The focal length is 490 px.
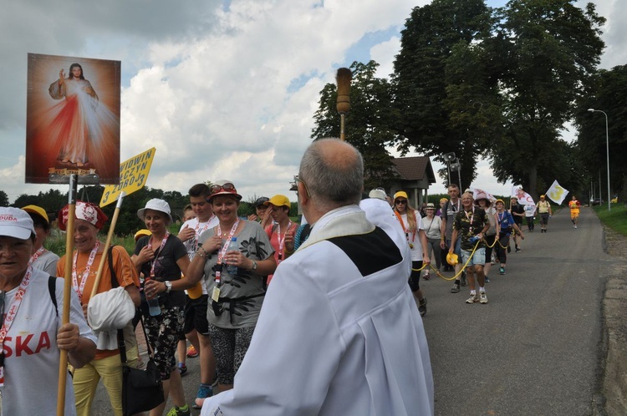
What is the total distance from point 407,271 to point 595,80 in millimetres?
33796

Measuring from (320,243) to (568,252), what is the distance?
50.5ft

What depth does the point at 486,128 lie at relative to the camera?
27906 millimetres

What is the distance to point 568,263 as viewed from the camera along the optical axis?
40.9ft

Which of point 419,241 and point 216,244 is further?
point 419,241

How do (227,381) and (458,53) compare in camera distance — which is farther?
(458,53)

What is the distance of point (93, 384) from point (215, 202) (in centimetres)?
159

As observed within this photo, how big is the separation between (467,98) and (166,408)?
1109 inches

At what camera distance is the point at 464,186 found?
34.3 meters

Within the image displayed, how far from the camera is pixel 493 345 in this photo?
585 cm

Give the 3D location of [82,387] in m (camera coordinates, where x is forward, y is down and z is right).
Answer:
(3.25, 1.20, -1.54)

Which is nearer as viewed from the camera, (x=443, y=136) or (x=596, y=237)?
(x=596, y=237)

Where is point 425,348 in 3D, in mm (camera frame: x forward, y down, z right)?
(1796, 519, 414)

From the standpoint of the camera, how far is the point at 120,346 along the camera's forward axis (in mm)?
3336

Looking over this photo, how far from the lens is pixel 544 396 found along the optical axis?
4273 mm

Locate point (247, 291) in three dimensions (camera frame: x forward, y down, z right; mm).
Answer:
(3824, 659, -515)

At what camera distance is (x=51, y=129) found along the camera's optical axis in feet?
9.78

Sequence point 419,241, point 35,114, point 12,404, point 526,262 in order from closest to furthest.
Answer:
point 12,404 → point 35,114 → point 419,241 → point 526,262

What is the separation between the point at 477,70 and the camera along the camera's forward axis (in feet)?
96.0

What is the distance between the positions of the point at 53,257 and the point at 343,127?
2958mm

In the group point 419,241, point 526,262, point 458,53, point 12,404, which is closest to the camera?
point 12,404

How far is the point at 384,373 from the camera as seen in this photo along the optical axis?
4.73 feet

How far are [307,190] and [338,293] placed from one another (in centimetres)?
46
